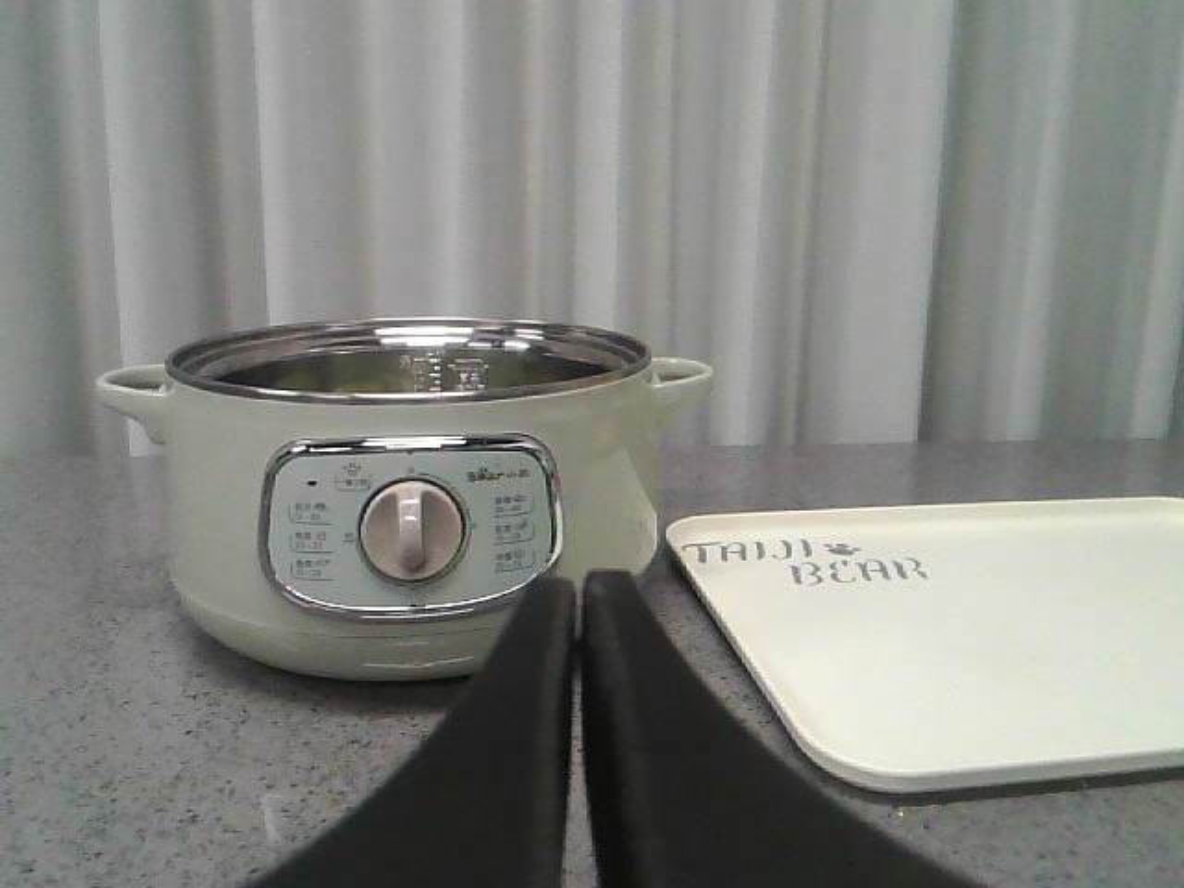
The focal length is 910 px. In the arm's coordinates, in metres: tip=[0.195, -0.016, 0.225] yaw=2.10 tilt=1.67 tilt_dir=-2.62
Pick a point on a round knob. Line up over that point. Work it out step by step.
Round knob: at (413, 522)
Where the gripper would land: below the image
Offset right in the image ≈ -0.053 m
Offset up in the image ≈ 0.211 m
Image right, in the arm's axes = (cos(yaw), sin(yaw)) = (cos(2.10), sin(2.10)) = (-0.505, 0.863)
Image up, in the arm's axes = (-sin(yaw), cos(yaw)) = (-0.863, -0.505)
Move = offset right * image right + offset up * image up = -0.053 * (-0.505, 0.863) + 0.211 * (-0.863, -0.505) = (-0.155, -0.152) m
Goal = tip + move = (0.195, -0.016) + (-0.155, -0.152) = (0.040, -0.168) m
Distance to move = sqrt((-0.155)^2 + (-0.152)^2) = 0.217 m
Lined up before moving (within 0.02 m)? 0.217 >= 0.02, so no
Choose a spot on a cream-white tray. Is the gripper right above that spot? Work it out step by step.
Cream-white tray: at (985, 642)
Where the gripper would land: below the image
Offset right in the image ≈ 0.205 m
Offset up in the image ≈ 0.277 m
Image right, in the arm's axes = (cos(yaw), sin(yaw)) = (cos(2.10), sin(2.10)) = (-0.505, 0.863)
Image up, in the arm's axes = (-sin(yaw), cos(yaw)) = (-0.863, -0.505)
Move = offset right * image right + offset up * image up = 0.205 * (-0.505, 0.863) + 0.277 * (-0.863, -0.505) = (-0.343, 0.037) m
Goal = tip + move = (0.195, -0.016) + (-0.343, 0.037) = (-0.148, 0.021) m
Distance to move = sqrt((-0.343)^2 + 0.037^2) = 0.345 m
Lined up (within 0.02 m)? 0.345 >= 0.02, so no
